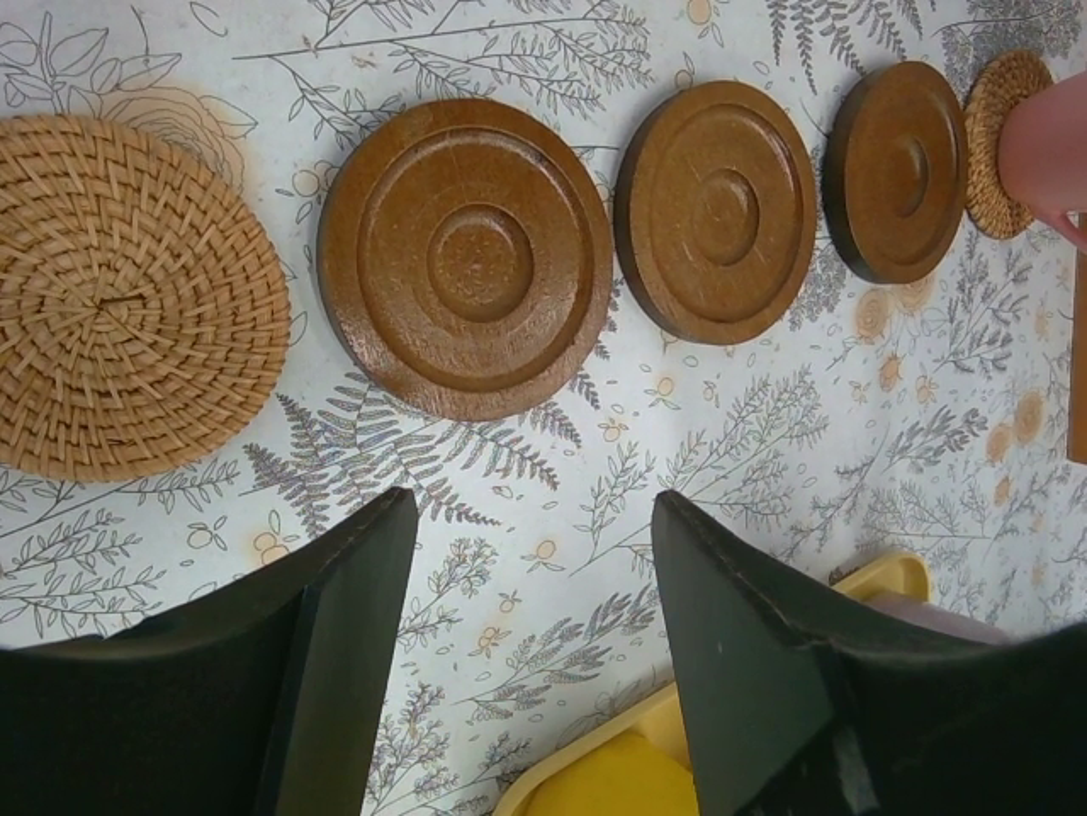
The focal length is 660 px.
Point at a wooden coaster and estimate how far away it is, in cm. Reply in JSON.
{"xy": [466, 238], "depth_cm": 23.2}
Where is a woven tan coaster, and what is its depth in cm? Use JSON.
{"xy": [145, 310], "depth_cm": 18.4}
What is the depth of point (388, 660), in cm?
12.7
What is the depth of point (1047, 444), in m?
0.48
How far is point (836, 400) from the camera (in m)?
0.35
